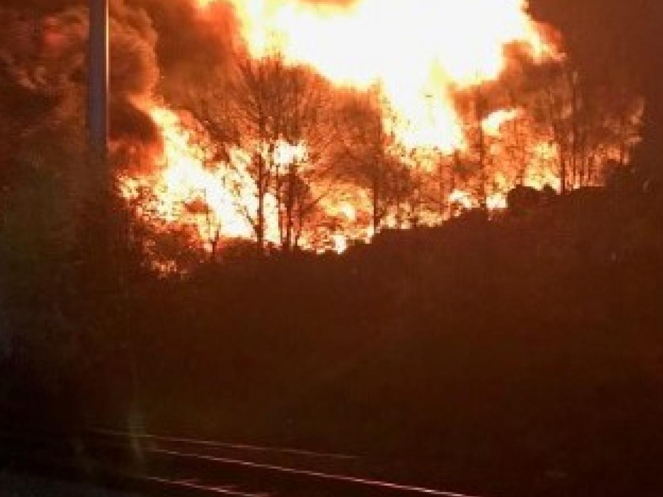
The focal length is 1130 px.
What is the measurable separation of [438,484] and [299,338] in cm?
1587

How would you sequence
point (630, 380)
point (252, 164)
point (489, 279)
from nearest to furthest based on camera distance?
point (630, 380)
point (489, 279)
point (252, 164)

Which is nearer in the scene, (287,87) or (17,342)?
(17,342)

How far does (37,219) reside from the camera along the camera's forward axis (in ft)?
104

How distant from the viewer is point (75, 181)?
104 feet

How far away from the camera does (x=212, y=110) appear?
4268 centimetres

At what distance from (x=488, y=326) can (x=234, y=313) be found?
951cm

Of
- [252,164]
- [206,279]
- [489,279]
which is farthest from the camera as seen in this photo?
[252,164]

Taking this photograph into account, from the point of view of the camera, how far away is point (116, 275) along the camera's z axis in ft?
103

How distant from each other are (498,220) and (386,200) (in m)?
12.2

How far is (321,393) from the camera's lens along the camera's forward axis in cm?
2771

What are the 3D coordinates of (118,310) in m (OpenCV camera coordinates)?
(-5.99, 1.74, 31.47)

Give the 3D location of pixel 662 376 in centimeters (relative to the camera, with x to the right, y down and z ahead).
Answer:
(623, 240, 2169)

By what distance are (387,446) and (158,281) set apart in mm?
11156

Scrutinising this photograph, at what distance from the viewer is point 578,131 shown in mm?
44607

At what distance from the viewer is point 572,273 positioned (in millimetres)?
27760

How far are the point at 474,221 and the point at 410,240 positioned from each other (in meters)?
3.03

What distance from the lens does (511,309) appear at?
2644 cm

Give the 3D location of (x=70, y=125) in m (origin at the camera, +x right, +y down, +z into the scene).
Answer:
(-12.70, -5.97, 53.97)

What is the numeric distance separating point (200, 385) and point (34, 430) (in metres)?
7.37

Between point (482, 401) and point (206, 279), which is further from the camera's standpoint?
point (206, 279)

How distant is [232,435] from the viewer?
83.1 ft

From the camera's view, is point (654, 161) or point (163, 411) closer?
point (163, 411)
